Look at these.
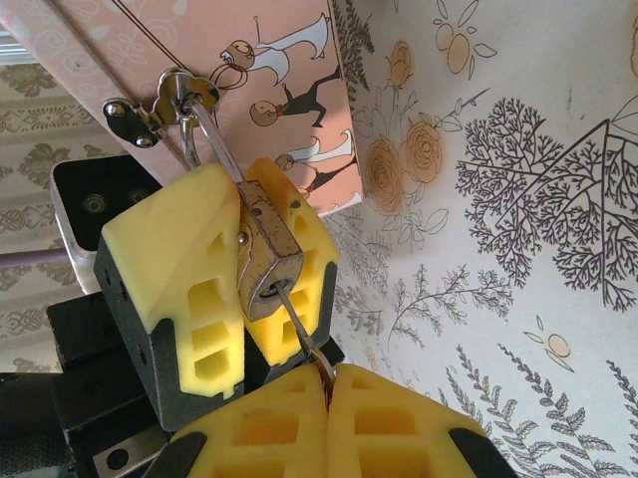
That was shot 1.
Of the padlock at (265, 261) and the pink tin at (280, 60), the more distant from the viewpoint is the pink tin.
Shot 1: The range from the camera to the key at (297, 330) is 10.2 cm.
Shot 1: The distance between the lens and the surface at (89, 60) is 10.5 cm.
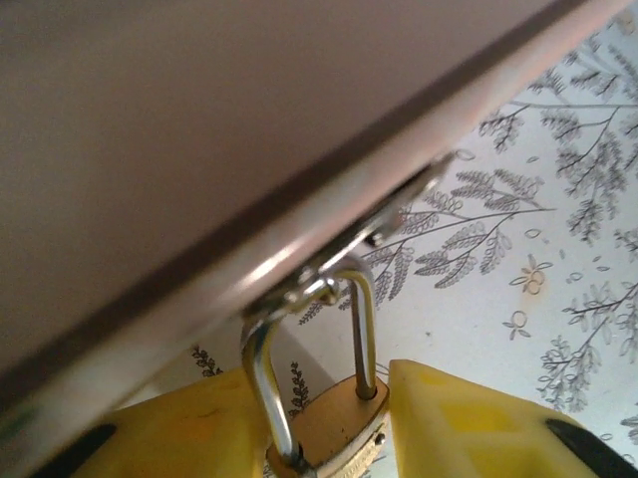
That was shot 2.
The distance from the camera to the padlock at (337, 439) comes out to 8.3 cm.
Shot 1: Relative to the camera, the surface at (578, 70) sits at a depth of 9.6 cm.
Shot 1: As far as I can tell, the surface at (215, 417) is 6.8 cm from the camera.
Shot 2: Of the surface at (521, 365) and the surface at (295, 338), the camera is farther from the surface at (521, 365).
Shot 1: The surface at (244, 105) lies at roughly 13.8 cm from the camera.
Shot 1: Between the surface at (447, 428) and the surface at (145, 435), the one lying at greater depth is the surface at (145, 435).
